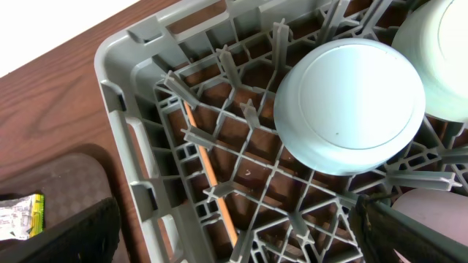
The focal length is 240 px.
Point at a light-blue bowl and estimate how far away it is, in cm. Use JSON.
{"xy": [349, 106], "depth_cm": 17.5}
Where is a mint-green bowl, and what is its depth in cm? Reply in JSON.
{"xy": [450, 59], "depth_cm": 17.2}
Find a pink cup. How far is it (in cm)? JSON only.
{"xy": [431, 208], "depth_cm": 18.5}
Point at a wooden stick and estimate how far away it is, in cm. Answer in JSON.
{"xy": [212, 175], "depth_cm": 25.6}
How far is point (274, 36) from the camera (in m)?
0.211
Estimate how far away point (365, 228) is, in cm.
7.2
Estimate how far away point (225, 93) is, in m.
0.292
